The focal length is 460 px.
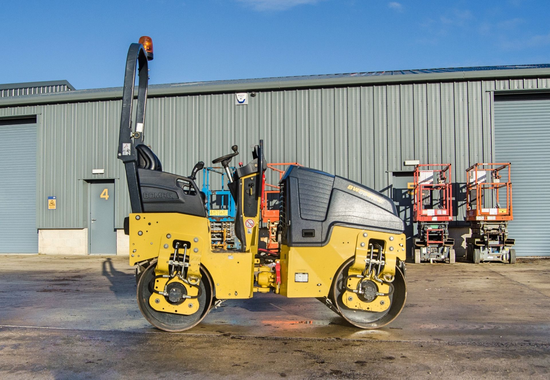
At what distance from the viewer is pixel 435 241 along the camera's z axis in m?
12.4

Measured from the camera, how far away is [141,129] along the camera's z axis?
512cm

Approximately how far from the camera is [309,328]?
513 cm

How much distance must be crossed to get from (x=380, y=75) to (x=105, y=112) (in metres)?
9.39

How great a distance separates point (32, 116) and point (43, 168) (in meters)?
2.03

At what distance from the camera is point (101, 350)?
4.30 m

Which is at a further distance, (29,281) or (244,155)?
(244,155)

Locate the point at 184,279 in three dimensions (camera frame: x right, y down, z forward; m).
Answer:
(-0.93, 0.92, 4.74)

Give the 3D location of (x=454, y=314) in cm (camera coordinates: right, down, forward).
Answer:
(232, 161, 594)

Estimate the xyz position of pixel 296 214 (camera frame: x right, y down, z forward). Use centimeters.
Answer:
(22, 25, 483)

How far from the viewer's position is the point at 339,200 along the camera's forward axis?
4.85m

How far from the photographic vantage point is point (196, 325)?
17.3ft

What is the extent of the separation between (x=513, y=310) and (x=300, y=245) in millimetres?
3410

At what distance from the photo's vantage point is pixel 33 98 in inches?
646

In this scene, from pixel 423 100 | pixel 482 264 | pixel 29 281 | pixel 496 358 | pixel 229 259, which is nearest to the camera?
pixel 496 358

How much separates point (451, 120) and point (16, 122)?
15.4 m

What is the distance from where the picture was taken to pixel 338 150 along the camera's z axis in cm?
1453

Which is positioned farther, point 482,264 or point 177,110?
point 177,110

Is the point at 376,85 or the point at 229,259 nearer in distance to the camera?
the point at 229,259

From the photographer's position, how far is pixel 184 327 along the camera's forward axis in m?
4.84

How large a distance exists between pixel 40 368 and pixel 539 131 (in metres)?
15.1

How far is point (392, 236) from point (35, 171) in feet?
50.8

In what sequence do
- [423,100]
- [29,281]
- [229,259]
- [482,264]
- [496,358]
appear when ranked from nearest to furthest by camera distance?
1. [496,358]
2. [229,259]
3. [29,281]
4. [482,264]
5. [423,100]
